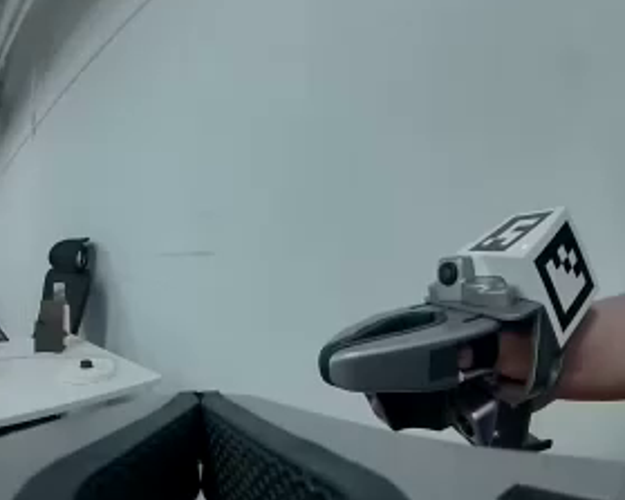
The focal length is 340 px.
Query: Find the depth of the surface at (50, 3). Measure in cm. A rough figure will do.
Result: Roughly 189 cm.
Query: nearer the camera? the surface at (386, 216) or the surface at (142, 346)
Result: Pretty sure it's the surface at (386, 216).
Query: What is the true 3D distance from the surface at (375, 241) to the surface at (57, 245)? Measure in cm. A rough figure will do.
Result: Roughly 150 cm in a straight line.
